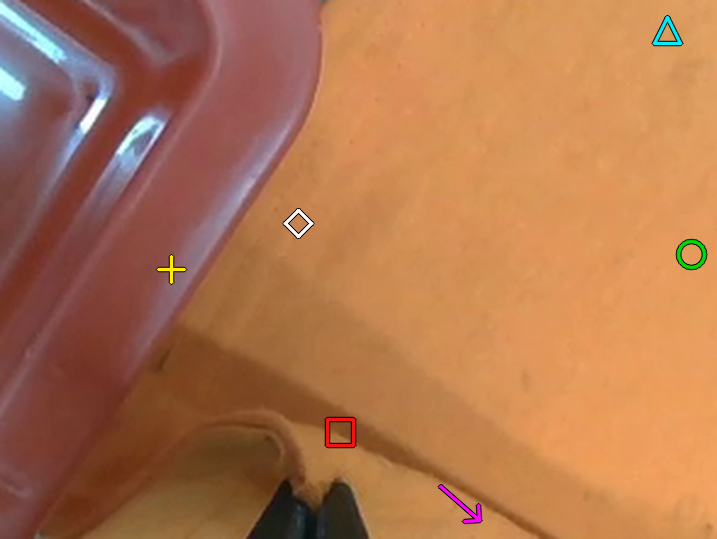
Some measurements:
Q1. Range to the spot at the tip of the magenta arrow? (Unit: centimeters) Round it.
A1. About 21 cm

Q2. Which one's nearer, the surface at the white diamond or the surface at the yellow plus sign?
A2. The surface at the yellow plus sign

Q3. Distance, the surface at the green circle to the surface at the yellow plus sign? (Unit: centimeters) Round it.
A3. About 15 cm

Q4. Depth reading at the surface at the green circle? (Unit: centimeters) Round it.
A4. About 23 cm

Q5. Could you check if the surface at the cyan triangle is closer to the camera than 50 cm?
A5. Yep

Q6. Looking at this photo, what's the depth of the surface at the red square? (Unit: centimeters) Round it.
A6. About 21 cm

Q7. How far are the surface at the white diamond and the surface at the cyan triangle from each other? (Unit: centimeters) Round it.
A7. About 9 cm

